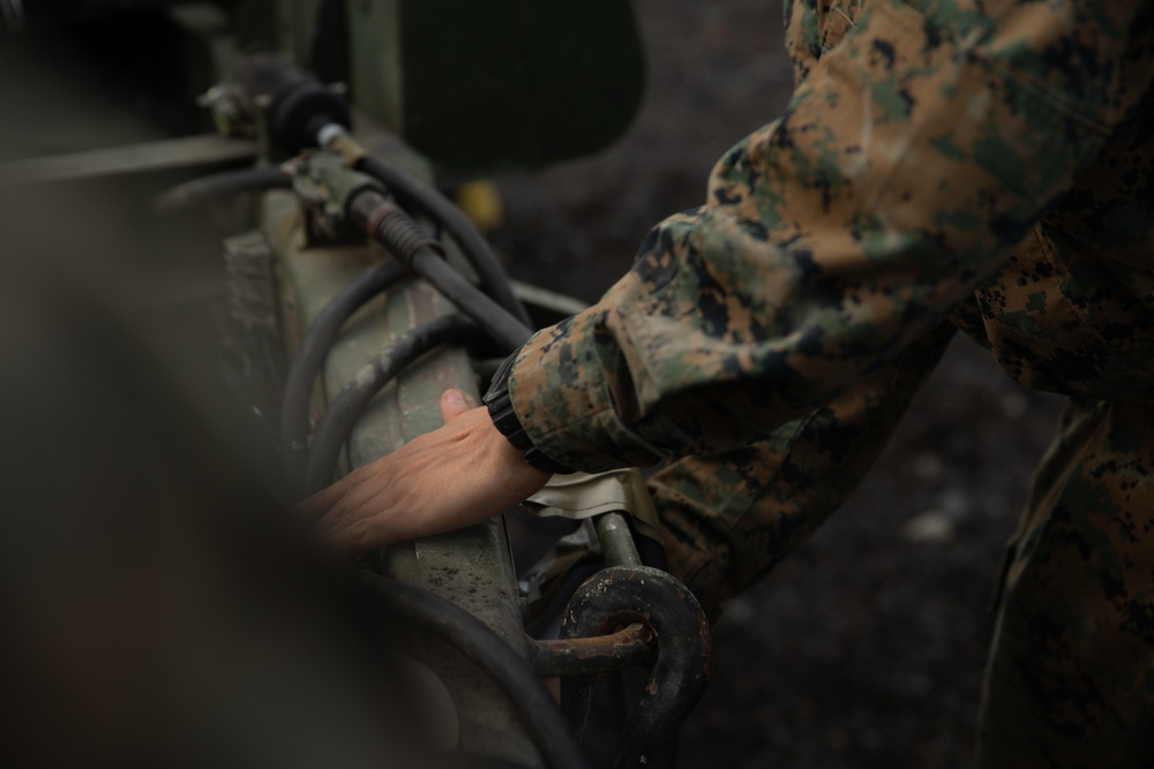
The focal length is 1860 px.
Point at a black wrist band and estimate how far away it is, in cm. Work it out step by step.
Location: (514, 423)
Edge pixels: (493, 375), (546, 472)
Size in the image = sqrt((546 - 493)^2 + (472 - 375)^2) = 111 px
Physical size ≈ 7.5 cm
Depth = focal length * physical size / size in the image = 1860 * 7.5 / 111 = 125.7 cm
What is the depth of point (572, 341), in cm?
121.6
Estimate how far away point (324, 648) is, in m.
0.992
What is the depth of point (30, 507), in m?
0.983
